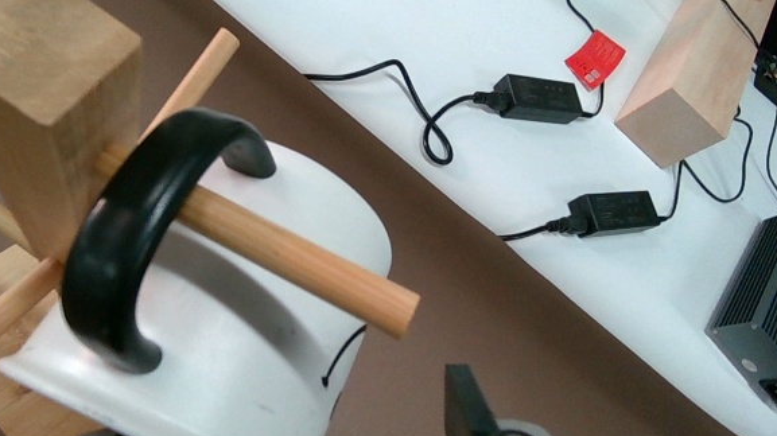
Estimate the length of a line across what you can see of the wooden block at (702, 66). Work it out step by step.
Physical size ≈ 13.5 cm
Edge pixels: (660, 43), (743, 90)
Size in the image = √((743 - 660)² + (90 - 43)²) = 95 px
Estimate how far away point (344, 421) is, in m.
0.414
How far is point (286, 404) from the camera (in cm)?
13.1
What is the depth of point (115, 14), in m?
0.477
